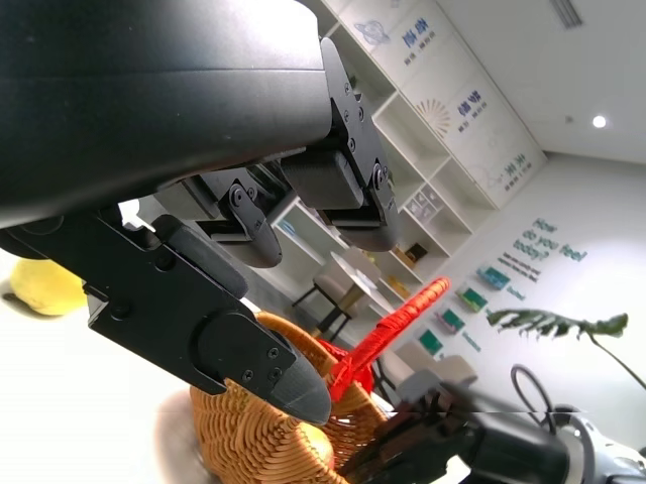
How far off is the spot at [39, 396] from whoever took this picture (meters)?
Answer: The depth is 0.241 m.
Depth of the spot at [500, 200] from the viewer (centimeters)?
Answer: About 400.7 cm from the camera.
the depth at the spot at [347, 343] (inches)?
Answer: The camera is 156.9 in from the spot at [347, 343].
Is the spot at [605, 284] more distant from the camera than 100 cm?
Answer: Yes.
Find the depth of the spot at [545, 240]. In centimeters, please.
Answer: 337.2 cm, roughly.
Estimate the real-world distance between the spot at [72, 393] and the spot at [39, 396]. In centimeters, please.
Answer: Just about 2.1 cm.
